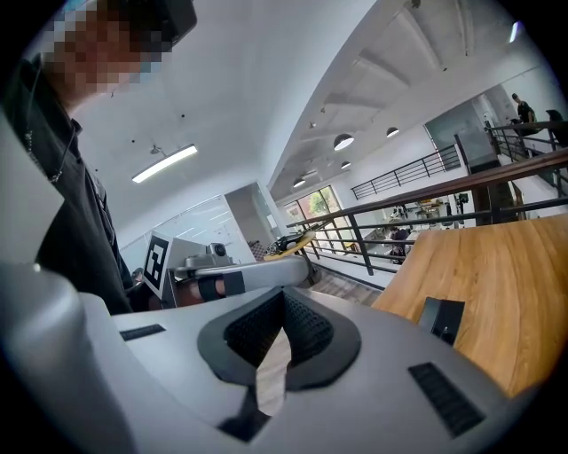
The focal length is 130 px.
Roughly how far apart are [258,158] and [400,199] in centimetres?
311.5

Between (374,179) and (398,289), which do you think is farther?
(374,179)

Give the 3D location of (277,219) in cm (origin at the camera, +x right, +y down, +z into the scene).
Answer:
(-16.6, -13.0, 331.3)

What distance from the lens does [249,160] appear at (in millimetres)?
3233

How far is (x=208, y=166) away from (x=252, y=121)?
1.511 meters

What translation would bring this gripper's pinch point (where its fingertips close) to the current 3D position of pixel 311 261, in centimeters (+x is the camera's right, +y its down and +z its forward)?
(62.0, 75.0, 276.4)

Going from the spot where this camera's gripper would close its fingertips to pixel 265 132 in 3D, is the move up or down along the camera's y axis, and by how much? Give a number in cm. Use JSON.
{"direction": "up", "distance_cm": 175.3}

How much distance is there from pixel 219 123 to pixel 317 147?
411.1 cm

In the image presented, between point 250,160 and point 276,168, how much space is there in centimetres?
115.2

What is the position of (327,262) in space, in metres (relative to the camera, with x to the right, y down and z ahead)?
(0.822, 0.702, 2.411)

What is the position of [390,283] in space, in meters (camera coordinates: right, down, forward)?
(0.482, 0.267, 0.491)

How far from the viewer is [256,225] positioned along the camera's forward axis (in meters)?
5.305

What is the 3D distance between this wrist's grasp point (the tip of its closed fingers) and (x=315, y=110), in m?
1.765

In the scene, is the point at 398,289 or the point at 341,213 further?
the point at 341,213

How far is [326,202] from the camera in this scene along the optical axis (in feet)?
24.100

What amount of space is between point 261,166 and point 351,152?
206.73 inches

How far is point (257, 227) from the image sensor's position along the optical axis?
532.1 centimetres

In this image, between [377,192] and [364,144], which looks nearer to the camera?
[364,144]

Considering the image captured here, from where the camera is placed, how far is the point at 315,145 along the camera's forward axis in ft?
16.258

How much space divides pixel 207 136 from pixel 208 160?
0.639 metres

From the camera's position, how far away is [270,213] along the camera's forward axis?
343.3cm

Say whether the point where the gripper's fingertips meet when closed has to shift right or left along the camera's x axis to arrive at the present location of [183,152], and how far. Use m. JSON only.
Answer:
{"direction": "left", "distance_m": 1.556}

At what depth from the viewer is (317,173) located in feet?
18.891

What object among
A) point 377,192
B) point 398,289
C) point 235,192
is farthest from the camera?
point 377,192

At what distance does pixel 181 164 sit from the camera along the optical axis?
2.579 metres

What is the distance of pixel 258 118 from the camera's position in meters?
2.118

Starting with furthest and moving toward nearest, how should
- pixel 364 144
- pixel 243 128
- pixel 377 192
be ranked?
1. pixel 377 192
2. pixel 364 144
3. pixel 243 128
